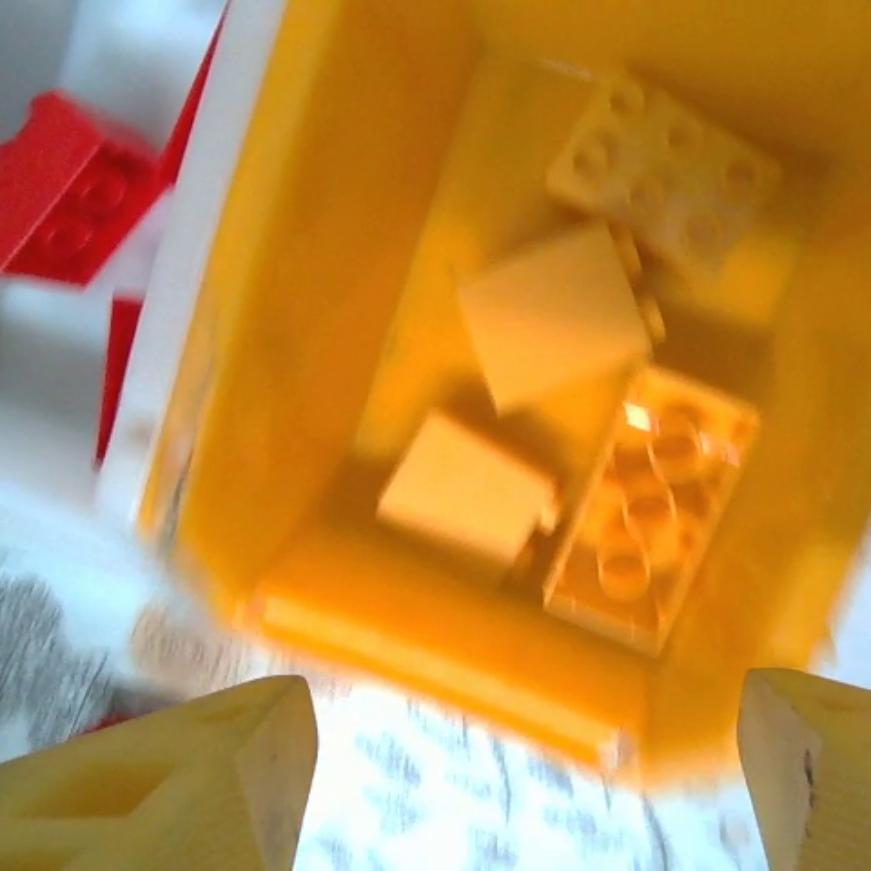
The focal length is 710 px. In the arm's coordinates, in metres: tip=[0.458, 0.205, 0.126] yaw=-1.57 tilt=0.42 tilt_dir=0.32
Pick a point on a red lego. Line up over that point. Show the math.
Red lego: at (75, 180)
Where the gripper would land: (570, 561)
Gap right in the picture ~ -0.122 m
Gap up in the picture ~ 0.098 m
Picture right, in the arm's axes = (cos(yaw), sin(yaw)) = (cos(-1.57), sin(-1.57)) = (0.001, -1.000)
Picture up, in the arm's axes = (-sin(yaw), cos(yaw)) = (1.000, 0.001)
Move = gap right * picture right + gap up * picture up = -0.122 * (0.001, -1.000) + 0.098 * (1.000, 0.001) = (0.098, 0.122) m
Goal = tip + move = (0.458, 0.205) + (0.098, 0.122) = (0.556, 0.327) m
Length of the move = sqrt(0.098**2 + 0.122**2) = 0.156 m
Lined up to begin with (within 0.02 m)? 0.156 >= 0.02, so no
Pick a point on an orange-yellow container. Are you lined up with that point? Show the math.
Orange-yellow container: at (411, 126)
Where the gripper would land: (570, 561)
Gap right in the picture ~ -0.034 m
Gap up in the picture ~ 0.104 m
Picture right, in the arm's axes = (cos(yaw), sin(yaw)) = (cos(-1.57), sin(-1.57)) = (0.001, -1.000)
Picture up, in the arm's axes = (-sin(yaw), cos(yaw)) = (1.000, 0.001)
Move = gap right * picture right + gap up * picture up = -0.034 * (0.001, -1.000) + 0.104 * (1.000, 0.001) = (0.104, 0.034) m
Goal = tip + move = (0.458, 0.205) + (0.104, 0.034) = (0.562, 0.239) m
Length of the move = sqrt(0.104**2 + 0.034**2) = 0.109 m
Lined up (within 0.02 m)? 0.109 >= 0.02, so no
